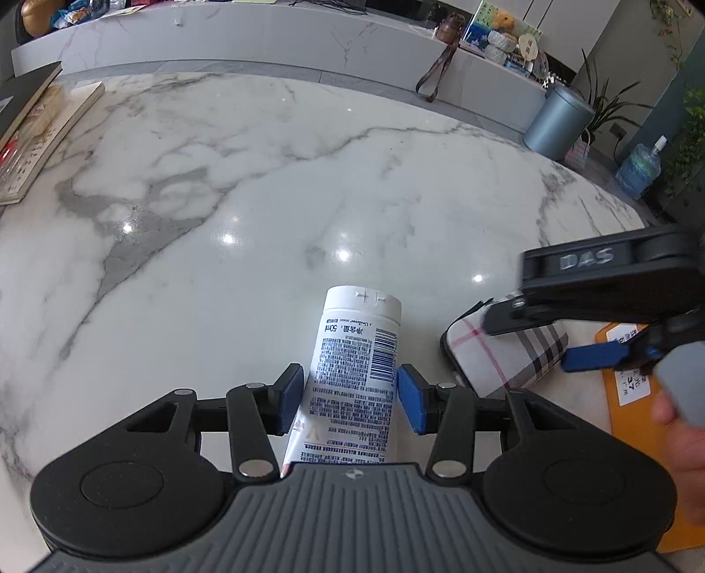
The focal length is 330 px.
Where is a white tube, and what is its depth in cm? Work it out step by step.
Position in the image: (353, 366)
Endpoints: (308, 376), (395, 388)
Size in the image = sqrt((395 - 308)^2 + (388 - 376)^2) = 88 px
Actual size ≈ 3.9 cm
Depth = focal length * actual size / size in the image = 330 * 3.9 / 88 = 14.6 cm
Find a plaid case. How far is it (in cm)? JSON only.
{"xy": [502, 353], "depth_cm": 18.0}
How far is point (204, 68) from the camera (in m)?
1.082
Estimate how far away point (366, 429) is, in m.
0.130
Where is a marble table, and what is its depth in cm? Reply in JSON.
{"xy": [265, 199], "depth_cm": 22.3}
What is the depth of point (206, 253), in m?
0.190
